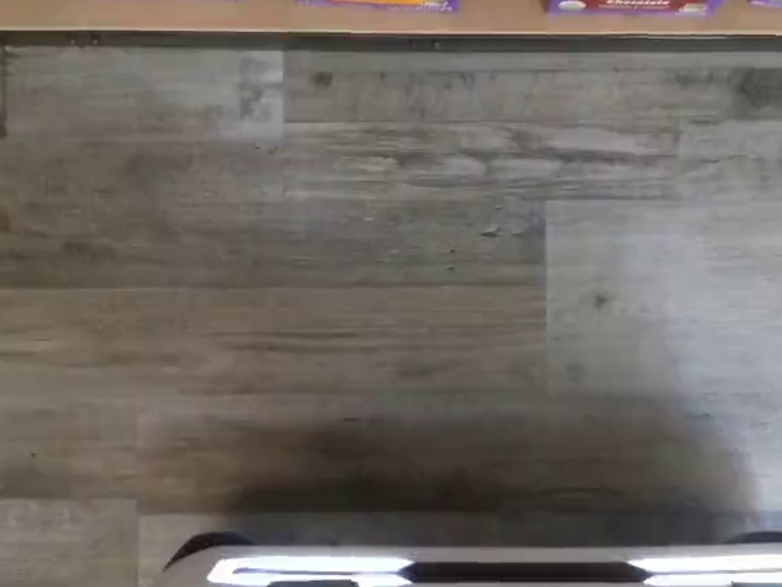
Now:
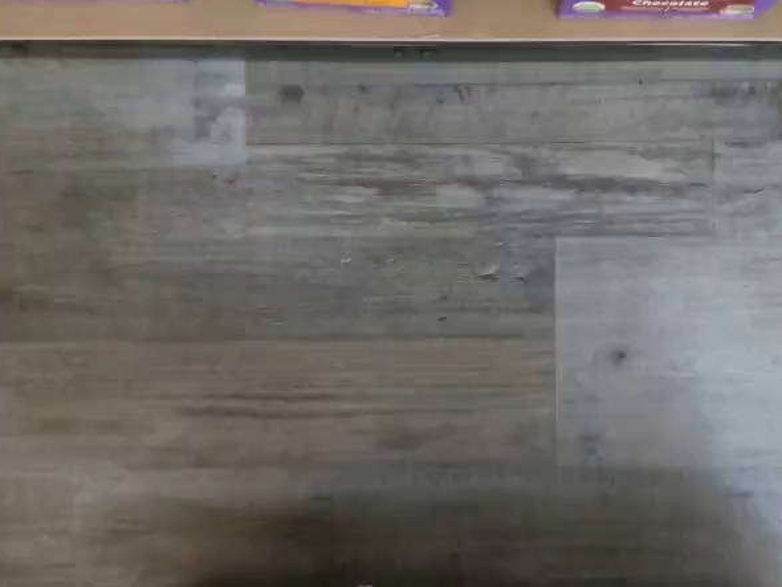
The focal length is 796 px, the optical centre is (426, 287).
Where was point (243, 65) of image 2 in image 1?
[281, 54]
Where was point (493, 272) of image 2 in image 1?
[493, 230]
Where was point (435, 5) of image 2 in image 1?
[446, 3]
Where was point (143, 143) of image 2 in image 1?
[198, 120]
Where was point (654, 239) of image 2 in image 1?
[628, 201]
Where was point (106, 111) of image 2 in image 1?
[167, 93]
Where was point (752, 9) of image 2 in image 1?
[705, 8]
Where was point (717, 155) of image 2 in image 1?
[681, 132]
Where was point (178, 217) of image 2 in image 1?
[227, 183]
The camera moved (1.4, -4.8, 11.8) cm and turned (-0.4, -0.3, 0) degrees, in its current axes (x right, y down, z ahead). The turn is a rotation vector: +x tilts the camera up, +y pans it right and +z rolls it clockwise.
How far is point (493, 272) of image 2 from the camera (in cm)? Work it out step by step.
Match in image 1: (493, 230)
Lens distortion: small
Corrected for the turn = (493, 230) rotated by (0.4, 0.3, 0) degrees = (497, 224)
Disparity in y = 224 − 272 = -48 px
Pixels from centre = 224 − 287 = -63 px
Depth = (focal length × move down − pixels from centre × move ahead) ÷ disparity = (796 × (-4.8) − (-63) × 11.8) ÷ (-48) = (-3820.8 − (-743.4)) ÷ (-48) = -3077.4 ÷ (-48) = 64.1 cm
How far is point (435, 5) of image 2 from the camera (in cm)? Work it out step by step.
Match in image 1: (446, 3)
Lens distortion: small
Corrected for the turn = (446, 3) rotated by (0.4, 0.3, 0) degrees = (450, -3)
Disparity in x = 450 − 435 = 15 px
Pixels from centre = 450 − 426 = 24 px
Depth = (focal length × move right − pixels from centre × move ahead) ÷ disparity = (796 × 1.4 − 24 × 11.8) ÷ 15 = (1114.4 − 283.2) ÷ 15 = 831.2 ÷ 15 = 55.4 cm
